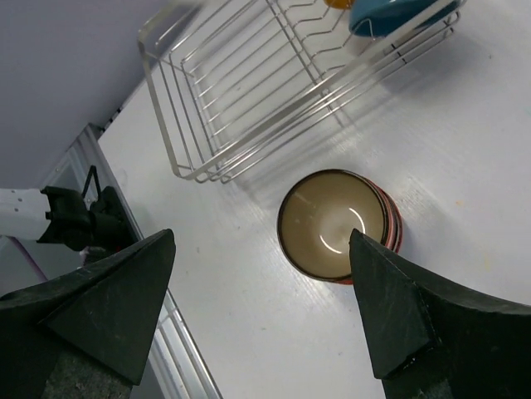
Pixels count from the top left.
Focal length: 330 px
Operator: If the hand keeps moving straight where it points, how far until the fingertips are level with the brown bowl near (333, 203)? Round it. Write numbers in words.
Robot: Fifteen centimetres
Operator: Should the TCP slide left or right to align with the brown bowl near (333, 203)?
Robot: Right
